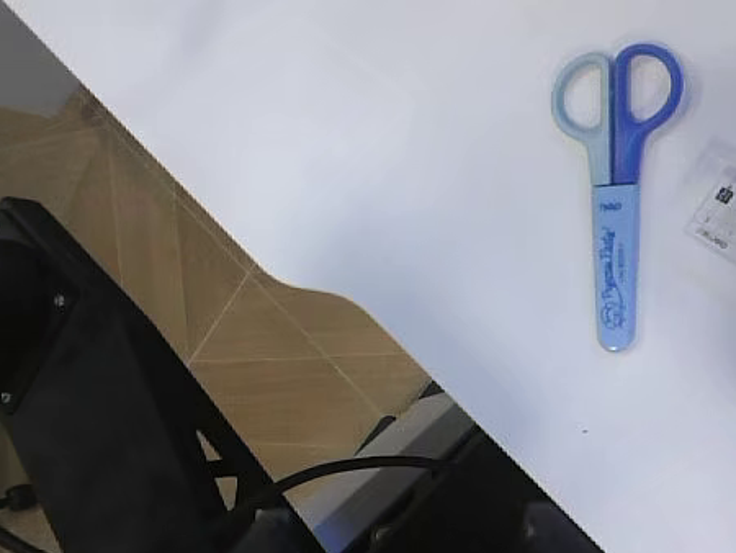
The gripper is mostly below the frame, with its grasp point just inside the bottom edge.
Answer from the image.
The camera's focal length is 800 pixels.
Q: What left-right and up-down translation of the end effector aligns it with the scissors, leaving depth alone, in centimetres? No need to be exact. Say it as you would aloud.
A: nine centimetres to the right, then two centimetres up
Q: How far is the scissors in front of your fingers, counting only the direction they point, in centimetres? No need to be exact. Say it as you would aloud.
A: twenty-three centimetres
